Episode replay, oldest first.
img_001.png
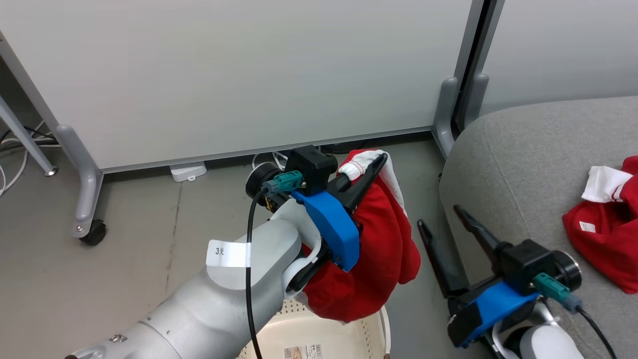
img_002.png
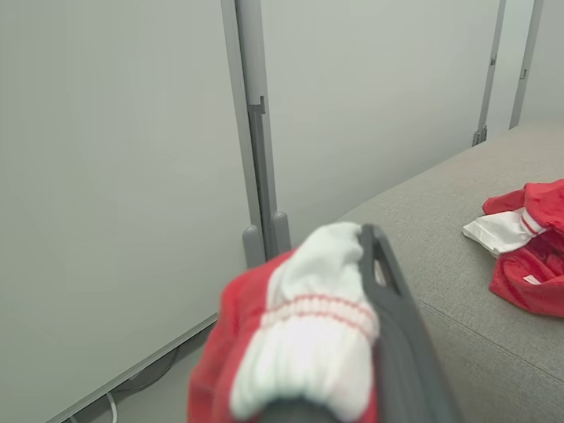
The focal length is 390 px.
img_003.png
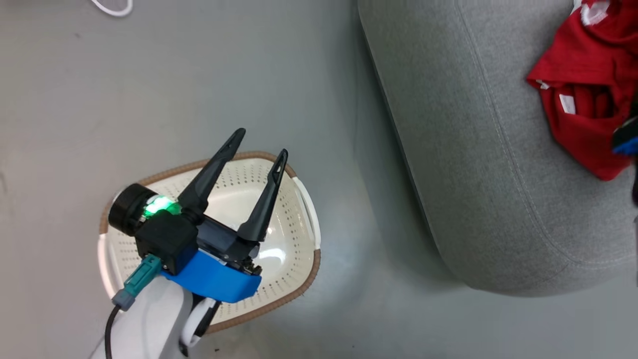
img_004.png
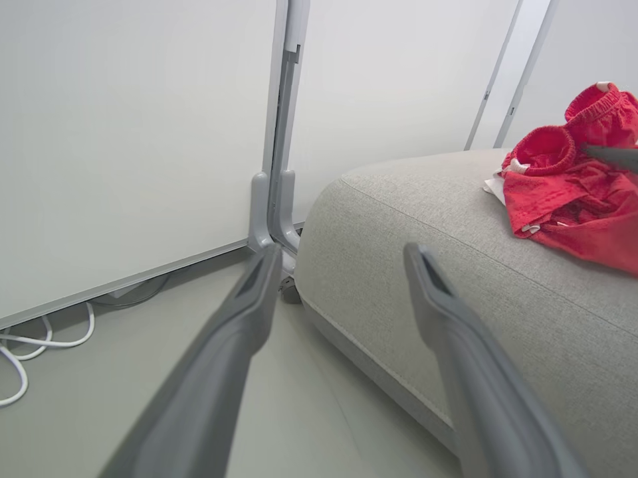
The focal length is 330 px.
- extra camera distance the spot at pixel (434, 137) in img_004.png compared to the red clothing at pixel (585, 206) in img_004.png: 87 cm
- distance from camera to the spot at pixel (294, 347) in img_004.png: 63 cm
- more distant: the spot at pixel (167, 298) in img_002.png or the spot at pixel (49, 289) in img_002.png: The spot at pixel (167, 298) in img_002.png
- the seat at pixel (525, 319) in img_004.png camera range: 31 cm
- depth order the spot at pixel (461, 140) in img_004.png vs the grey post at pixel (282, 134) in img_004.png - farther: The spot at pixel (461, 140) in img_004.png
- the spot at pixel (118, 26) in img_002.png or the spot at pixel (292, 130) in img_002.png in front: The spot at pixel (118, 26) in img_002.png
